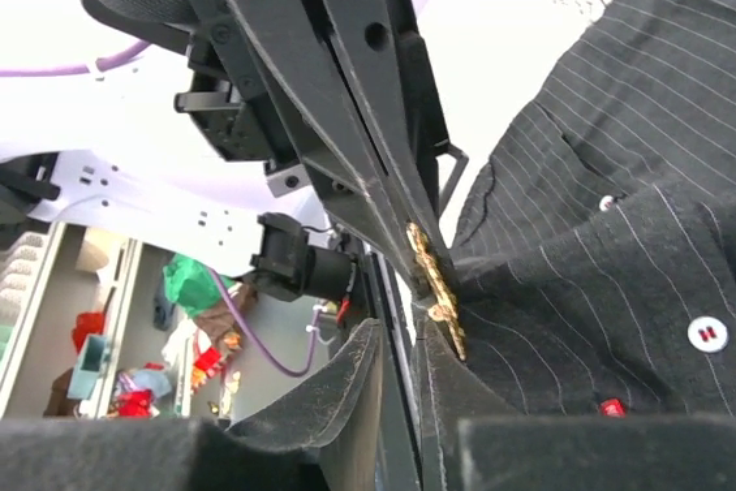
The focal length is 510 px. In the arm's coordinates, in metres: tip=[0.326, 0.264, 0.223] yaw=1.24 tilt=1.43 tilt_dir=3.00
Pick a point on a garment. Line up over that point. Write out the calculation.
Garment: at (687, 110)
Spot straight below the gripper: (720, 402)
Error right in the image ≈ 0.027 m, ignoring height (the point only appears left of the landing spot because of the viewpoint)
Error up in the image ≈ 0.170 m
Image right, in the arm's axes = (cos(yaw), sin(yaw)) = (cos(1.24), sin(1.24)) = (0.325, 0.946)
Image up, in the arm's axes = (-sin(yaw), cos(yaw)) = (-0.946, 0.325)
Move = error right × image right + error up × image up = 0.027 × (0.325, 0.946) + 0.170 × (-0.946, 0.325) = (-0.152, 0.081) m
Target = tip + move = (0.326, 0.264) + (-0.152, 0.081) = (0.174, 0.345) m
Distance to move = √((-0.152)² + 0.081²) = 0.172 m
Already lined up (within 0.02 m)? 0.172 ≥ 0.02, so no
